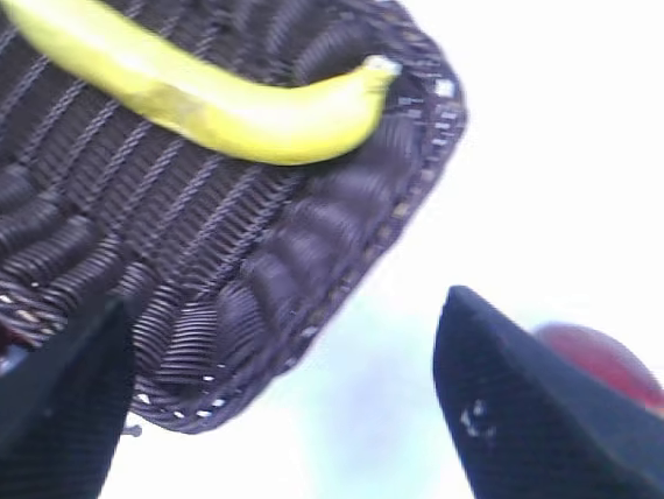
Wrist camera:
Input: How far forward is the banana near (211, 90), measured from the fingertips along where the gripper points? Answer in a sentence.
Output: The axial distance from the jaws to the banana near (211, 90) is 15.5 cm.
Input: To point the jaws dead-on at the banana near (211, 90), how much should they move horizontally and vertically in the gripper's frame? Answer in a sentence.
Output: In gripper coordinates, pointing the fingers straight at the banana near (211, 90) calls for a shift of 3.1 cm left and 2.0 cm up.
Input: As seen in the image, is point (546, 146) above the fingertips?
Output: Yes.
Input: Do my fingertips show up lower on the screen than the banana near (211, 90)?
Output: Yes.
